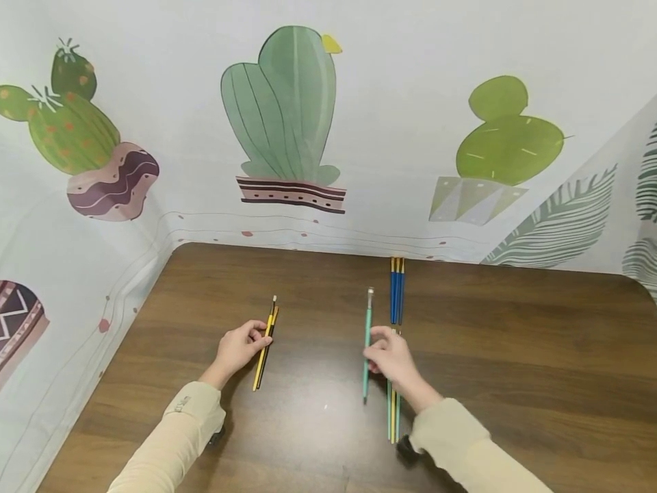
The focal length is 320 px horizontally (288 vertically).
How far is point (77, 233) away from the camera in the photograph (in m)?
0.506

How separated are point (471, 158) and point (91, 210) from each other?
586mm

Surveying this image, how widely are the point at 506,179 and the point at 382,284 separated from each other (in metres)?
0.315

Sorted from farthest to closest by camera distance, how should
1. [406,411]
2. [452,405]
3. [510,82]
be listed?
[406,411] → [452,405] → [510,82]

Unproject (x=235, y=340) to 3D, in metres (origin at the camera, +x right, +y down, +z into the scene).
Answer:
(-0.160, 0.180, 0.545)

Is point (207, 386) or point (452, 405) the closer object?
point (452, 405)

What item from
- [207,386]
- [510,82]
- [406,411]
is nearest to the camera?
[510,82]

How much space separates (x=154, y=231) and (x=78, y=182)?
19.8cm

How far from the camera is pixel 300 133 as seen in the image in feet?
1.469

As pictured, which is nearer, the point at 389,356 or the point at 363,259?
the point at 389,356

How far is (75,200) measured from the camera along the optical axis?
48.6 cm

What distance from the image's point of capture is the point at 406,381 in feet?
1.439

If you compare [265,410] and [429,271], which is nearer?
[265,410]

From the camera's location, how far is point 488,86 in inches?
14.12

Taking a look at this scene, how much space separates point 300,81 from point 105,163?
0.321 meters

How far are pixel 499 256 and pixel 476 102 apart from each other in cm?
39.8

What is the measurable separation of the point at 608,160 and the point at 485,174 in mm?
145

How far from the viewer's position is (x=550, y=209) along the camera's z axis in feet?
1.728

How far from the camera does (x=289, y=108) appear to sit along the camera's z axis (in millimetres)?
416

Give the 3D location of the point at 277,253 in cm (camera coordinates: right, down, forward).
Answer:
(-11.9, 1.8, 74.9)

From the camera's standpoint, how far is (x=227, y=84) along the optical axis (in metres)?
0.396

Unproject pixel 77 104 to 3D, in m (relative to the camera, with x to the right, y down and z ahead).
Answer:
(-0.316, -0.198, 0.393)

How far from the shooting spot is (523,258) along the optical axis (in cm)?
66.5
